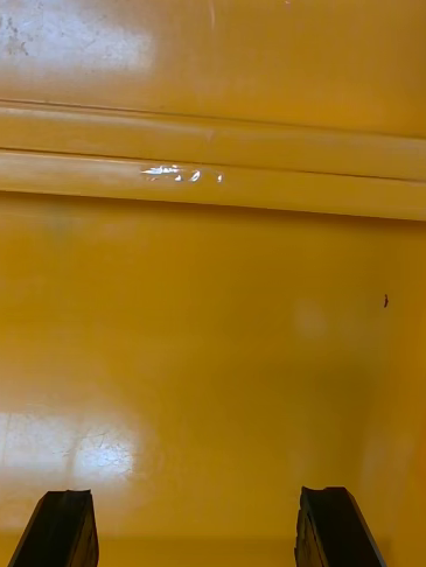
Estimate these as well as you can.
Q: Compute the depth of the spot at pixel [269, 12] in camera coordinates. Measure in millimetres. No need to be exact.
A: 218 mm.
Q: Please compare the spot at pixel [399, 440] and the spot at pixel [181, 271] and say which is nearer to the camera.
A: The spot at pixel [181, 271].
Q: depth from camera for the spot at pixel [347, 441]
Measure in millimetres. No need to be exact.
A: 291 mm.
Q: whether the spot at pixel [191, 448] is farther from the viewer than the spot at pixel [160, 180]
Answer yes or no.
A: Yes.
